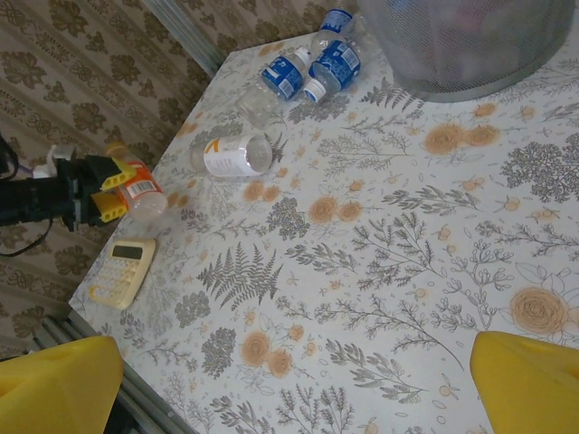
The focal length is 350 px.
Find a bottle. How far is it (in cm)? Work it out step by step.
Location: (141, 194)
Endpoints: (117, 190), (150, 171)
Size in the image = sqrt((150 - 117)^2 + (190 - 171)^2) = 38 px
Physical size ≈ 5.7 cm
Depth = focal length * physical size / size in the image = 350 * 5.7 / 38 = 52.5 cm
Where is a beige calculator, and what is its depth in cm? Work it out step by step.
Location: (119, 278)
Endpoints: (106, 304), (139, 239)
Size in the image = sqrt((139 - 106)^2 + (304 - 239)^2) = 73 px
Physical size ≈ 12.4 cm
Depth = focal length * physical size / size in the image = 350 * 12.4 / 73 = 59.5 cm
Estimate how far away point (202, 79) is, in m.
0.951
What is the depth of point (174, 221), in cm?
65.4
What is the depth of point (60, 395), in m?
0.071
